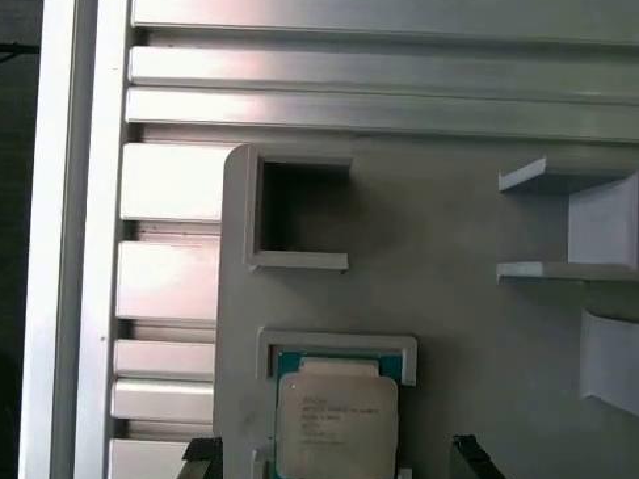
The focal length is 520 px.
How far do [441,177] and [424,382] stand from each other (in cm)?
7.9

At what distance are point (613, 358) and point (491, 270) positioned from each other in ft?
0.169

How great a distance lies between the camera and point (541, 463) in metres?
0.200

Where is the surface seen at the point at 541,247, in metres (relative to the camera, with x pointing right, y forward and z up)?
(0.086, 0.204, -0.003)

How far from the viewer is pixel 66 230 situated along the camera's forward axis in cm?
20.8

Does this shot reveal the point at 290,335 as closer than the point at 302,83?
Yes

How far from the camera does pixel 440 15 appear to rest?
0.215 meters

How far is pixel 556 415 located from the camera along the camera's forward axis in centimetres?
20.1

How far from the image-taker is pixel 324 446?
184 millimetres

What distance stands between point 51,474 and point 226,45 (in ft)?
0.618

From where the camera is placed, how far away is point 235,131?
8.38 inches

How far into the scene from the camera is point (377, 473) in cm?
18.5

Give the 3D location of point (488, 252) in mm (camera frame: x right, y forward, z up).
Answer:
(65, 204, -5)

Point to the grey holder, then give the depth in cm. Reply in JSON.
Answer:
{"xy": [476, 360], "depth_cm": 20.1}

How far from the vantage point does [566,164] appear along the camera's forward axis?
16.7cm

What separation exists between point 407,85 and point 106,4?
0.128 m

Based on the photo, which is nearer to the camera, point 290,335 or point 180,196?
point 290,335
